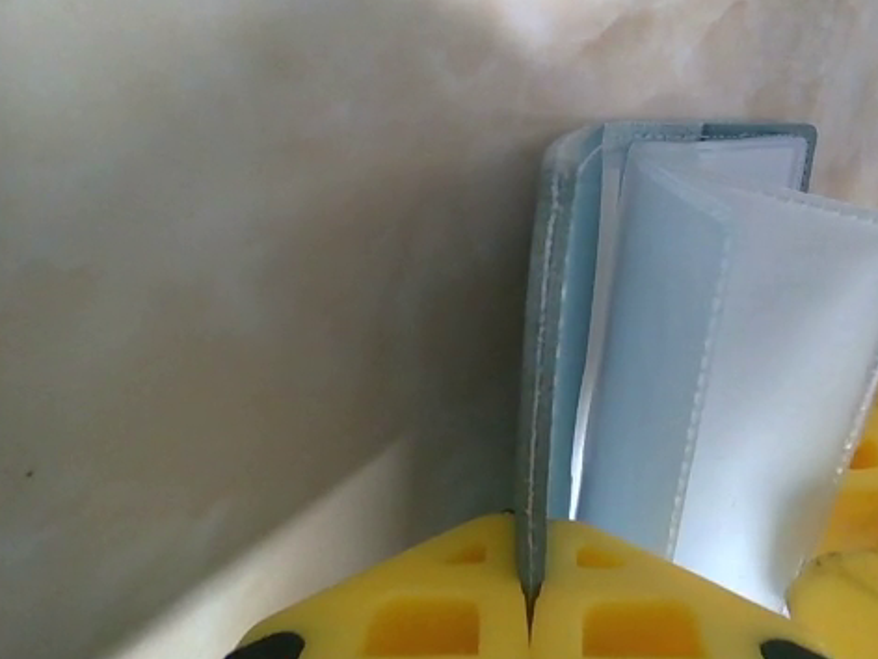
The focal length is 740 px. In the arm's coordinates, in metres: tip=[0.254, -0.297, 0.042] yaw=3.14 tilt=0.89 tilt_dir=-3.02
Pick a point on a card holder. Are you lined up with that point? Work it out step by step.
Card holder: pixel (542, 302)
Where the gripper would land if lowered straight down: (387, 474)
Offset right in the picture ≈ 0.005 m
Offset up in the picture ≈ 0.033 m
Picture right, in the arm's axes = (cos(yaw), sin(yaw)) = (cos(3.14), sin(3.14)) = (-1.000, 0.002)
Picture up, in the arm's axes = (-sin(yaw), cos(yaw)) = (-0.002, -1.000)
Move = offset right * picture right + offset up * picture up = 0.005 * (-1.000, 0.002) + 0.033 * (-0.002, -1.000) = (-0.005, -0.033) m
Goal = tip + move = (0.254, -0.297) + (-0.005, -0.033) = (0.249, -0.330) m
Distance to move = sqrt((-0.005)^2 + (-0.033)^2) = 0.033 m
Lined up (within 0.02 m)? 0.033 >= 0.02, so no
